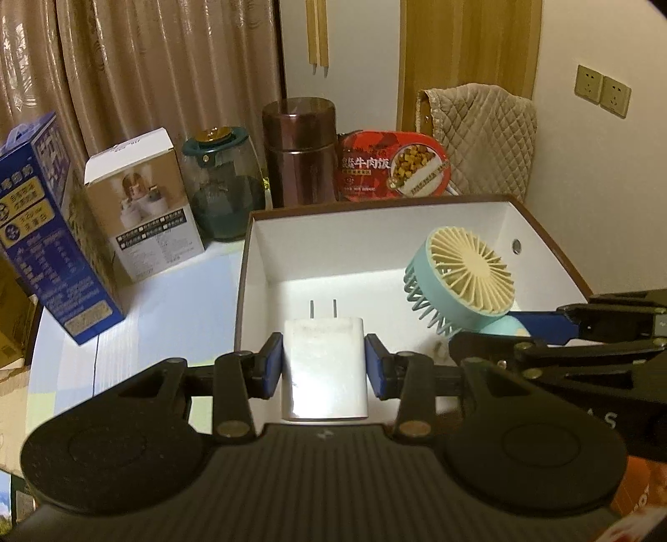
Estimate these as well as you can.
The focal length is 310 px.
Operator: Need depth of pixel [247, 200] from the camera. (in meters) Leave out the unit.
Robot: 0.461
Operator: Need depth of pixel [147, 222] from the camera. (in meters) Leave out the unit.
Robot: 0.381
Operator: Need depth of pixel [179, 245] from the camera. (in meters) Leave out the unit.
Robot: 0.435
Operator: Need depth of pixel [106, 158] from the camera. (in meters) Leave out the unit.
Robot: 0.338
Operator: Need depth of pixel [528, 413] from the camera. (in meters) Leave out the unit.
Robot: 0.056
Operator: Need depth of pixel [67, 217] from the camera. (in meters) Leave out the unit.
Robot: 0.264
